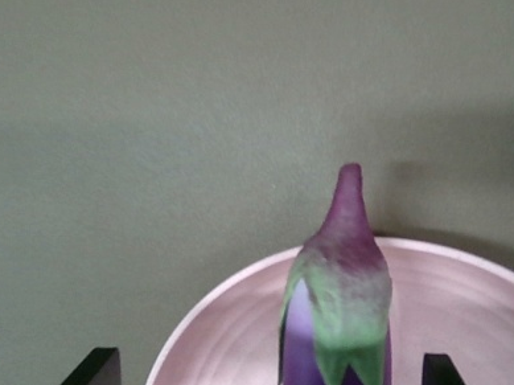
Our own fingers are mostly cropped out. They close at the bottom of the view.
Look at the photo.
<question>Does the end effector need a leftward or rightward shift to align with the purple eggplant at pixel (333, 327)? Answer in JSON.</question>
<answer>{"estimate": "right"}</answer>
